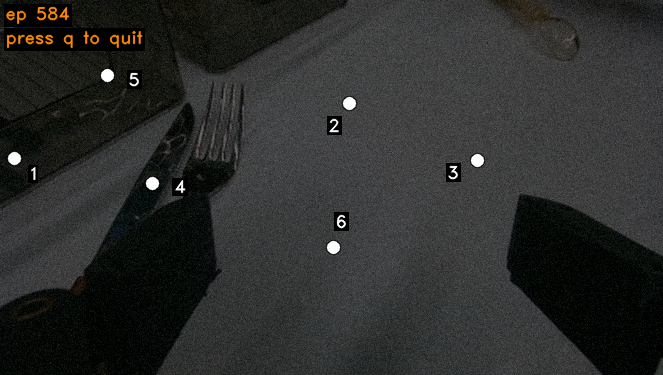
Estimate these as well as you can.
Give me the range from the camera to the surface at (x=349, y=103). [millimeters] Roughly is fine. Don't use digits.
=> two hundred seven millimetres
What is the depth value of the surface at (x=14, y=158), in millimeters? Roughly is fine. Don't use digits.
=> one hundred thirty-seven millimetres
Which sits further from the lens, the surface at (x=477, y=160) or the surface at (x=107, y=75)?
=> the surface at (x=477, y=160)
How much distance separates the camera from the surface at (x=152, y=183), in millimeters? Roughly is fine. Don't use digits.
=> one hundred fifty-three millimetres
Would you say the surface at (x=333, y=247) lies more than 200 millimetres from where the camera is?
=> nope
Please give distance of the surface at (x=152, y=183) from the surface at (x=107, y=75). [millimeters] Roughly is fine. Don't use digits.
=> fifty-two millimetres
